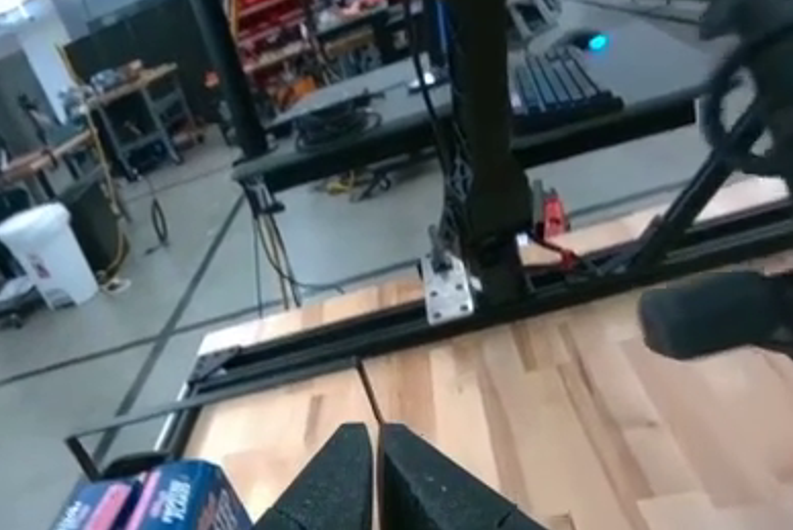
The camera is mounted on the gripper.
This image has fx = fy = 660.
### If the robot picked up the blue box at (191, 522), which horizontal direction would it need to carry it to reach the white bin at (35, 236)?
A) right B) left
B)

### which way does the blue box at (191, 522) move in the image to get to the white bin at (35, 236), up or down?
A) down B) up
B)

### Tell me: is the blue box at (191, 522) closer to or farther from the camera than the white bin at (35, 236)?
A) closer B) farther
A)

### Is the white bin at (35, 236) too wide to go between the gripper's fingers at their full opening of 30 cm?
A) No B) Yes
B)

